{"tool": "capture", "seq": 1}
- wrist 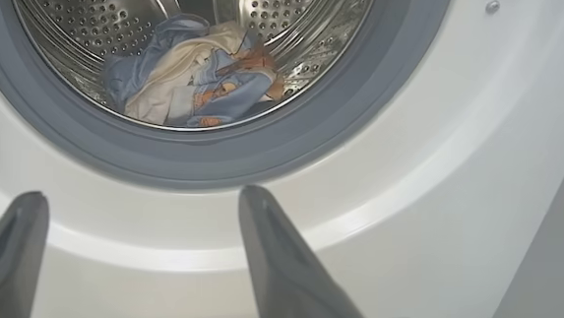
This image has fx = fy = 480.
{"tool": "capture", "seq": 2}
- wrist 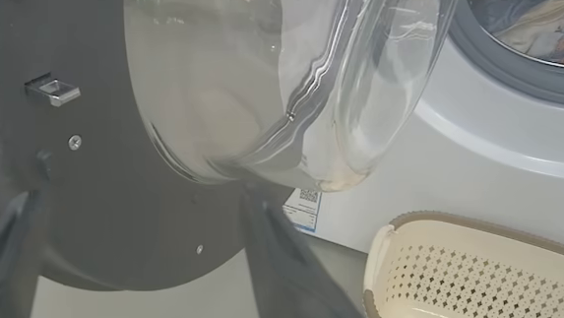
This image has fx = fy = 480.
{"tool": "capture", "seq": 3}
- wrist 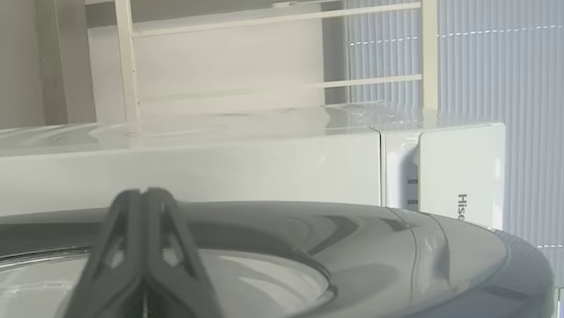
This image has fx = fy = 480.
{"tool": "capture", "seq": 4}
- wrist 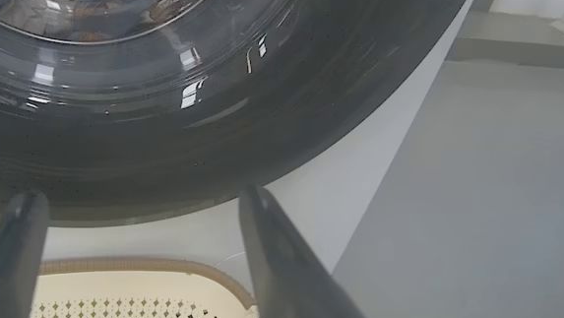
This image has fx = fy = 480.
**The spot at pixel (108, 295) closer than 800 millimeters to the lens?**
yes

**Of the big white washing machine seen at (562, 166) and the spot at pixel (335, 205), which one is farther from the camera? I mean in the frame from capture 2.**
spot at pixel (335, 205)

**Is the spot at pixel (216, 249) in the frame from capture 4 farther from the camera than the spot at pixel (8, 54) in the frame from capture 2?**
yes

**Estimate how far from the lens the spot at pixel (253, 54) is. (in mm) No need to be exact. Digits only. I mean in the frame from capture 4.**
341

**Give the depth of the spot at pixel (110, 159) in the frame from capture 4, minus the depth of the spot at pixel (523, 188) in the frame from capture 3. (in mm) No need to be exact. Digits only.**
-1090

